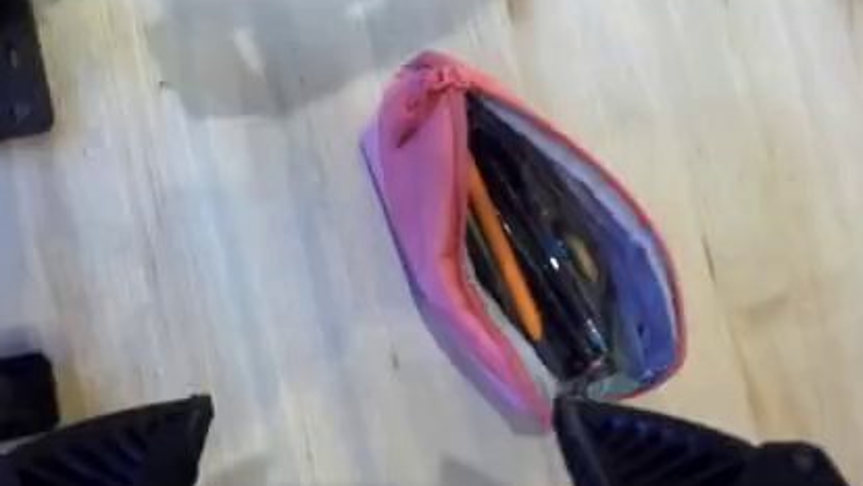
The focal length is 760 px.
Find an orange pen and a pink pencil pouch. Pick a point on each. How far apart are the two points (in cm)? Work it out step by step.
Orange pen: pixel (503, 255), depth ~ 42.8 cm
Pink pencil pouch: pixel (605, 353), depth ~ 43.1 cm
Offset across the image ~ 8.0 cm
Depth offset = 43.1 - 42.8 = 0.3 cm
Total distance = sqrt(offset across the image**2 + depth offset**2) = sqrt(8.0**2 + 0.3**2) = 8.0 cm
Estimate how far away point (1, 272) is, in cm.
44.5
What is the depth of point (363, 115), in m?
0.473
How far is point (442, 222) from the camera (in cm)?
39.5
